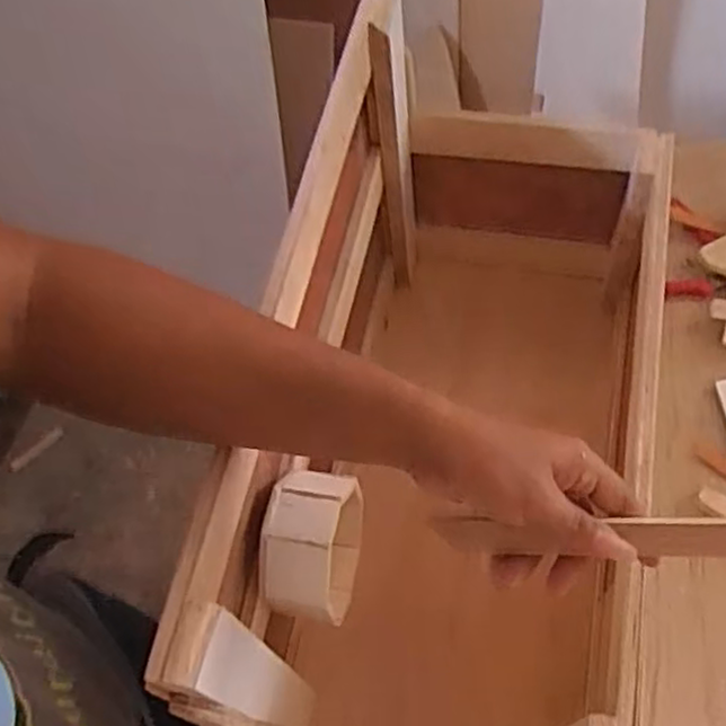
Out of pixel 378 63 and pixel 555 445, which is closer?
pixel 555 445

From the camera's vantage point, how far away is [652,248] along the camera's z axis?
0.691 m

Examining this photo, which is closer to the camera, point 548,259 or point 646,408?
point 646,408

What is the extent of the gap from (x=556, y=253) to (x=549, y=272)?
0.023m

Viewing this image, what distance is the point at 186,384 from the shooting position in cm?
45.0

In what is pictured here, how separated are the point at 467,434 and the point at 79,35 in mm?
1328

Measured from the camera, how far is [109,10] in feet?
4.760

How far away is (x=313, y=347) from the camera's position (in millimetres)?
453

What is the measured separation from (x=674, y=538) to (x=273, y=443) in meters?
0.245

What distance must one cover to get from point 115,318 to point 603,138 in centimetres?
54.5

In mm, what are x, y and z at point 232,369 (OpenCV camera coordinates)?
(-71, 5, 447)

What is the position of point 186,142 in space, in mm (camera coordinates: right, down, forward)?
(-330, -411, 1600)

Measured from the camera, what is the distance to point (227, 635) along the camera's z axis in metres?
0.471

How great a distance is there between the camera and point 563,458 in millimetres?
455

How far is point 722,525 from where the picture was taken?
442mm

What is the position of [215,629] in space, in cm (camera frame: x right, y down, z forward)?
(-8.4, 15.4, 45.2)

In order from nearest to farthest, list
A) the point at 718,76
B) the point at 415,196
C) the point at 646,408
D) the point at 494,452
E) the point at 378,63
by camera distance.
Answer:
the point at 494,452, the point at 646,408, the point at 378,63, the point at 415,196, the point at 718,76

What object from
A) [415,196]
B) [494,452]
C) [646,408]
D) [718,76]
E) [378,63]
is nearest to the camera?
[494,452]

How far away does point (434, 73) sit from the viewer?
5.019 ft

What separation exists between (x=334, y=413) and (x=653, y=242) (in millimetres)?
382

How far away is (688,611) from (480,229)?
1.537 ft

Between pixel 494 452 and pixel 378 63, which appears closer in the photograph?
pixel 494 452

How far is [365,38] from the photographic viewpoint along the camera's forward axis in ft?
2.273
